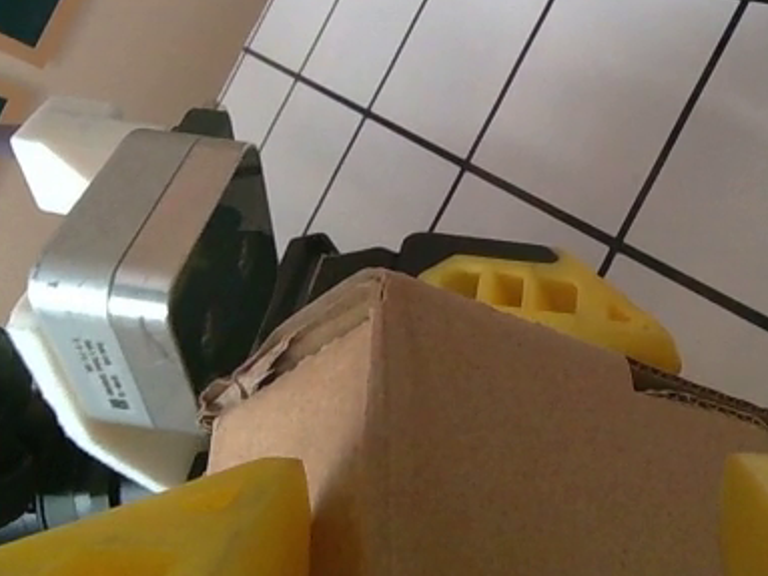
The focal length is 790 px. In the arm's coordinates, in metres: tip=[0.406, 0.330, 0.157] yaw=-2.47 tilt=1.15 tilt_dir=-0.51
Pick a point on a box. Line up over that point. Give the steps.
Box: at (514, 480)
Going straight down, the gripper lands at: (554, 507)
Gap right in the image ≈ -0.005 m
Gap up in the image ≈ 0.004 m
Image right, in the arm's axes = (cos(yaw), sin(yaw)) = (cos(-2.47), sin(-2.47)) = (-0.783, -0.622)
Image up, in the arm's axes = (-sin(yaw), cos(yaw)) = (0.622, -0.783)
Move = gap right × image right + gap up × image up = -0.005 × (-0.783, -0.622) + 0.004 × (0.622, -0.783) = (0.006, 0.000) m
Target = tip + move = (0.406, 0.330) + (0.006, 0.000) = (0.412, 0.330) m
Length of the move = √(0.006² + 0.000²) = 0.006 m
Lined up to begin with (within 0.02 m)? 0.006 < 0.02, so yes
